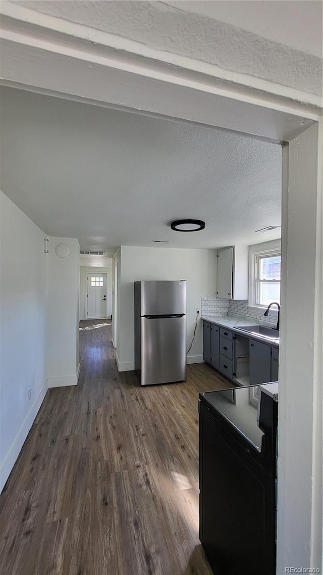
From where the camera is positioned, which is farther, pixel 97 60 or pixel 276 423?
pixel 276 423

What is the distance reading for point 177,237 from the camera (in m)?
3.23

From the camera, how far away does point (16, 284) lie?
6.63 ft

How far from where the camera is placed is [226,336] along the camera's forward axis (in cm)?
364

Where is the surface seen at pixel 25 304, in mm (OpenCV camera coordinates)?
(-1355, 173, 2264)

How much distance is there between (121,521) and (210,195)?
2.28 metres

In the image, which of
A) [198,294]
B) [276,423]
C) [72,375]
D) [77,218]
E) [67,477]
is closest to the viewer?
[276,423]

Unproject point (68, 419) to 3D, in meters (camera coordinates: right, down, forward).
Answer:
(-1.07, 1.52, 2.62)

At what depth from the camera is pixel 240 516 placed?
0.97 m

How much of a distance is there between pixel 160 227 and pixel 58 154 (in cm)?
156

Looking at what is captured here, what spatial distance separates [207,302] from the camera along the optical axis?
4473 millimetres

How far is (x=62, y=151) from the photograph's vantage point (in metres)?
1.11

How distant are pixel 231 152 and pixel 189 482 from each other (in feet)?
7.51

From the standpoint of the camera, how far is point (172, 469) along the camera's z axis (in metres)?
1.90

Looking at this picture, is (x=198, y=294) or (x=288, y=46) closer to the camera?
(x=288, y=46)

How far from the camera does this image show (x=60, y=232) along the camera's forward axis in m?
2.96

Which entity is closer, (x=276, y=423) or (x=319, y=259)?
(x=319, y=259)

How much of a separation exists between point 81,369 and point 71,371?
688 mm

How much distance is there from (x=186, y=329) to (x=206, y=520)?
10.3ft

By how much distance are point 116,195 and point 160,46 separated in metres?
1.31

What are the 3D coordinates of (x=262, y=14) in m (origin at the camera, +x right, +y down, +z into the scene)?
(0.19, -0.52, 0.43)

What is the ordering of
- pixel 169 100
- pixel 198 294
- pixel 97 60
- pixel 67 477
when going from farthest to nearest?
pixel 198 294 > pixel 67 477 > pixel 169 100 > pixel 97 60

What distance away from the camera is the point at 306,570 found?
1.74 ft
